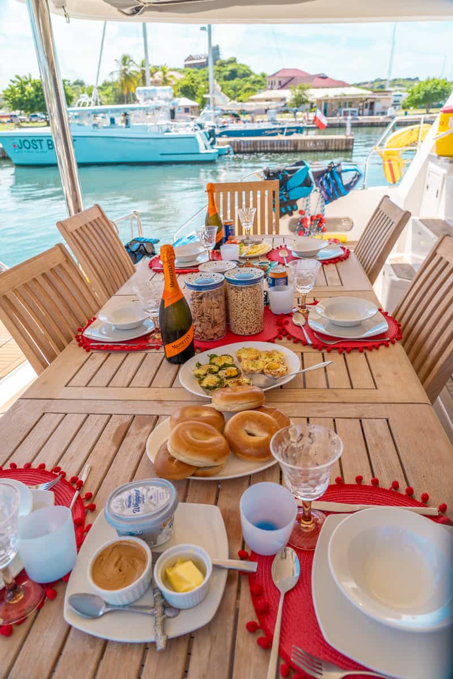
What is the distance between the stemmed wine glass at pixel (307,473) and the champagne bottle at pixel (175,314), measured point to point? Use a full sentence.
The actual distance between the stemmed wine glass at pixel (307,473) and the champagne bottle at pixel (175,314) is close to 61.2 cm.
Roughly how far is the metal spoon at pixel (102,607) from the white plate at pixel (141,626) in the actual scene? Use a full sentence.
In the real scene, the metal spoon at pixel (102,607) and the white plate at pixel (141,626) are separated by 5.7 cm, point to point.
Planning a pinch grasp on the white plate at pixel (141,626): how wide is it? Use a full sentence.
The real-world width of the white plate at pixel (141,626) is close to 24.0 cm.
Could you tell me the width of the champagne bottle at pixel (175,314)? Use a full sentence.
The span of the champagne bottle at pixel (175,314) from edge to edge is 7.3 cm.
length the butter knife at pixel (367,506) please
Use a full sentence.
The maximum extent of the butter knife at pixel (367,506) is roughly 21.6 cm.
